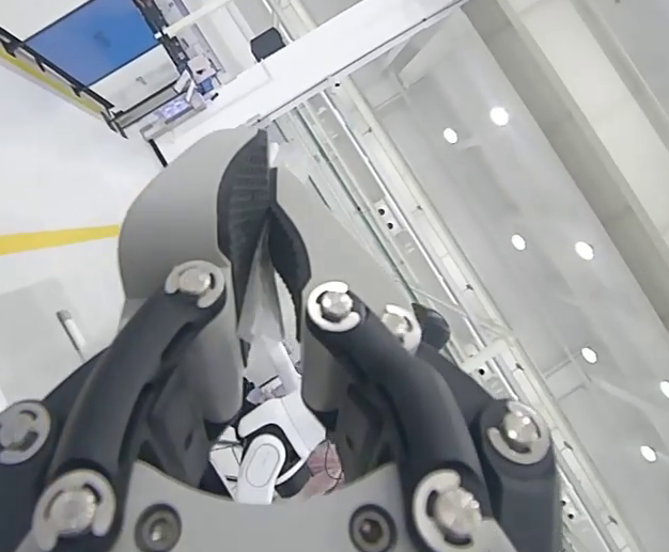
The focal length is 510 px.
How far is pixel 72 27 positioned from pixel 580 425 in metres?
10.990

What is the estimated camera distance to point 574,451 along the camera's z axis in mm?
10785

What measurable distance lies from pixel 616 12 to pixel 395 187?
4.860 m

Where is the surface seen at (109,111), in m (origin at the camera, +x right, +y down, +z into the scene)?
(-2.641, -1.901, 5.548)

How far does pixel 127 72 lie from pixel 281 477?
4429 millimetres

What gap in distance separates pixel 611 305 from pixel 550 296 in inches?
51.91

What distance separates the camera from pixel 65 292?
8.032 feet

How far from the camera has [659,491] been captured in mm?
10888

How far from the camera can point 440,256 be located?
10584mm

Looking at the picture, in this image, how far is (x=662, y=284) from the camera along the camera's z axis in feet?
26.213

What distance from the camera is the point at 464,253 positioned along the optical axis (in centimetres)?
1058.9

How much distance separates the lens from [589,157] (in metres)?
7.682

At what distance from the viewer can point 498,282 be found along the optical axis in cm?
1061.6

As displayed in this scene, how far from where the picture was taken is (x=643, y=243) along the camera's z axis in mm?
7830

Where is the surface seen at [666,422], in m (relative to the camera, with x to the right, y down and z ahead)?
(5.562, 2.436, 9.694)

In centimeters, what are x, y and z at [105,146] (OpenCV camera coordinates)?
(-221.2, -121.9, 461.6)

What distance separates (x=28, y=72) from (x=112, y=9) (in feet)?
2.740

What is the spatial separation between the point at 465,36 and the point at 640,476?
8971 mm
